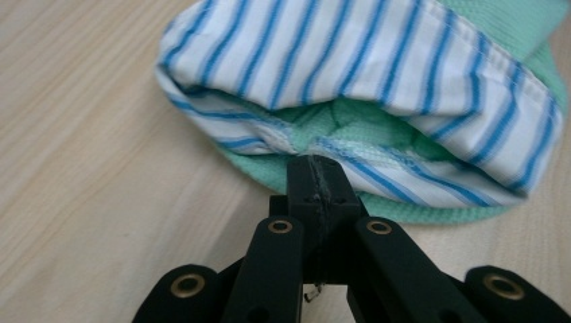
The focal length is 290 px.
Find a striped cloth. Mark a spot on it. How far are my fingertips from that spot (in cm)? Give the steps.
Where the fingertips would meet: at (312, 178), depth: about 11.2 cm
Striped cloth: at (263, 59), depth: about 11.6 cm
Forward = object depth - fingertip depth = 11.6 - 11.2 = 0.4 cm
Right of the fingertips: about -1.9 cm
Down from the fingertips: about -4.7 cm
Straight-line distance = sqrt(forward^2 + right^2 + down^2) = sqrt(0.4^2 + (-1.9)^2 + (-4.7)^2) = 5.1 cm
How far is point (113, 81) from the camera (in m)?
0.141
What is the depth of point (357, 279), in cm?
7.2
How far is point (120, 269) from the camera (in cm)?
11.1
